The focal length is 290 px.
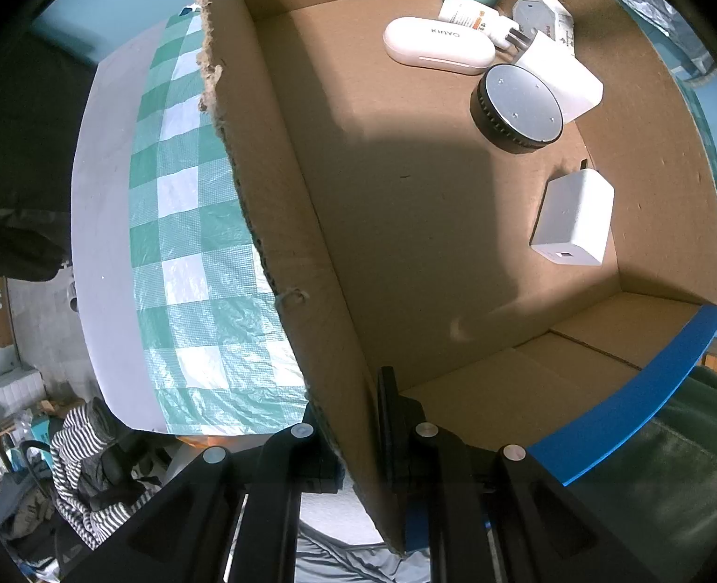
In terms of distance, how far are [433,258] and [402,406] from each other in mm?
98

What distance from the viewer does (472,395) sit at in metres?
0.140

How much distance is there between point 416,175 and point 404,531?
17.7 cm

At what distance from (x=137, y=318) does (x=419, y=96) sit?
0.270 metres

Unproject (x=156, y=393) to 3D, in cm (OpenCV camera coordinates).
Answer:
(-17.5, 8.7, 19.1)

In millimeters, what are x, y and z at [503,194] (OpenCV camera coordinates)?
(94, -64, 163)

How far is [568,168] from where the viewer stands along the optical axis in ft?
0.512

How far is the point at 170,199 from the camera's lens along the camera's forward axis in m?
0.178

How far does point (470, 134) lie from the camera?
158 mm

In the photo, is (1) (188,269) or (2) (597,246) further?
(1) (188,269)

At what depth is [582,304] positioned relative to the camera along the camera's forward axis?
17.3 centimetres

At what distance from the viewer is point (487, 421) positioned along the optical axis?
0.115 metres

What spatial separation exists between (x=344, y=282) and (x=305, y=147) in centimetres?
8.6

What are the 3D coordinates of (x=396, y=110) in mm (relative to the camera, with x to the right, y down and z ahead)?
(24, -115, 155)

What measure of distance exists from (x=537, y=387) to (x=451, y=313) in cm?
7.0

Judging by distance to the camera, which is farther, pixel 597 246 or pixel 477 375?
pixel 477 375

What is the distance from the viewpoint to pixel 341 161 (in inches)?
6.19

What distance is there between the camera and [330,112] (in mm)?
152

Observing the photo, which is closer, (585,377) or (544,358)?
(585,377)

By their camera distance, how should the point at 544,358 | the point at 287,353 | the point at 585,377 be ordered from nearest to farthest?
1. the point at 585,377
2. the point at 544,358
3. the point at 287,353

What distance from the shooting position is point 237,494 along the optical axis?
0.198ft

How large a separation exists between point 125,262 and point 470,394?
0.272 m

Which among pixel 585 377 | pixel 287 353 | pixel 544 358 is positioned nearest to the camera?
pixel 585 377
